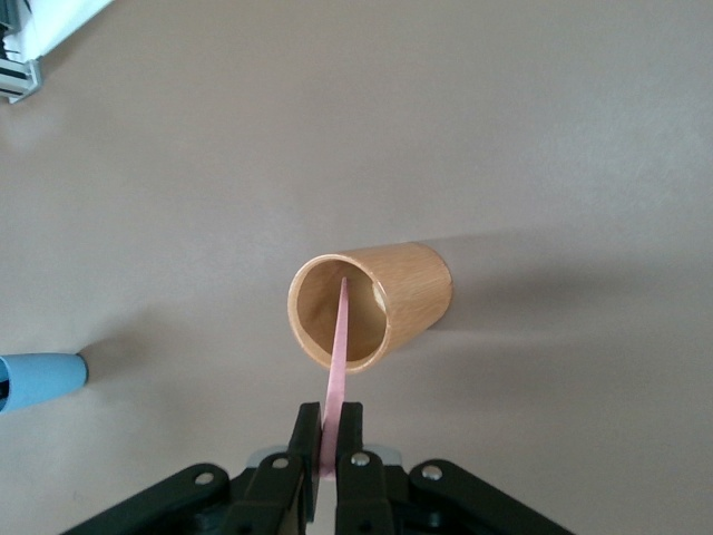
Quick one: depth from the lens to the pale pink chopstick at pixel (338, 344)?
approximately 225 millimeters
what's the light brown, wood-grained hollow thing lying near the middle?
a wooden cup
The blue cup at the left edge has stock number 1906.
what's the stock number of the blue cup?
1906
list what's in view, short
wooden cup, pink stick, blue cup, black gripper, part of some metal equipment, grey surface
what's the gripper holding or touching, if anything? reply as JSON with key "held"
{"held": "thin pink stick"}
